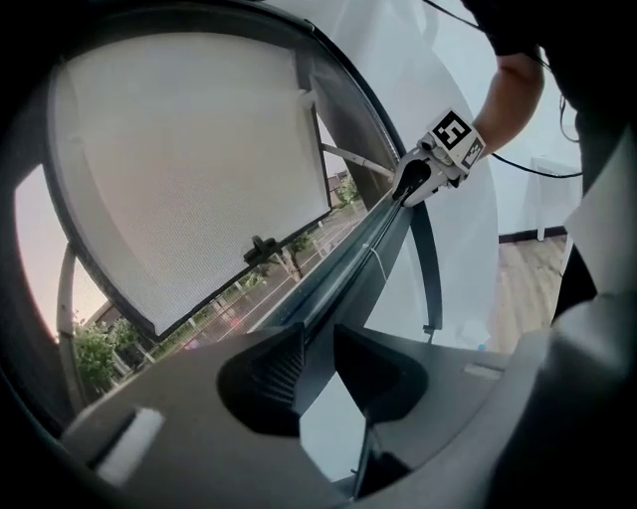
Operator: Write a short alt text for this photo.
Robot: Fisheye gripper view of a window and pale shade
Operator: Can you tell me which is farther away, the point at 260,247 or point 451,293?
Robot: point 451,293
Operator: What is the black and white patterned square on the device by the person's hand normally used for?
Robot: Tracking position with a camera
Operator: How distant is point 212,260 from point 279,150? [cm] Number only.
Robot: 41.6
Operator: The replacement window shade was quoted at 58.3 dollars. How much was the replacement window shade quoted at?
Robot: The replacement window shade was quoted at 58.3 dollars.
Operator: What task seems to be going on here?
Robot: Handling a window shade or its frame with grippers
Operator: How much distance separates the camera from point 446,333? [cm] Number only.
Robot: 68.5
